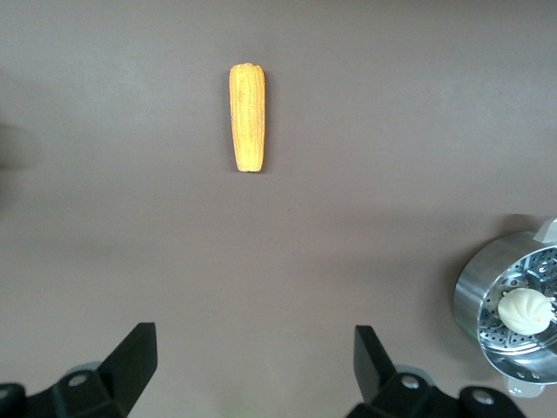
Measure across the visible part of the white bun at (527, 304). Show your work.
Actual span ≈ 8.1 cm
Edges: (513, 332), (536, 290)
Span in pixels = √((536 − 513)² + (332 − 290)²) = 48 px
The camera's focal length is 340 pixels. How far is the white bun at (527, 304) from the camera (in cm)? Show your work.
Distance from the camera = focal length × actual span / span in pixels = 340 × 8.1 / 48 = 57.4 cm
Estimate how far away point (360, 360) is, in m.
0.138
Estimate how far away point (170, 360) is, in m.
0.621
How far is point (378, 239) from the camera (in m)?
0.572
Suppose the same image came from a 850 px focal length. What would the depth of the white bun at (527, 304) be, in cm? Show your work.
Distance from the camera = focal length × actual span / span in pixels = 850 × 8.1 / 48 = 143.4 cm
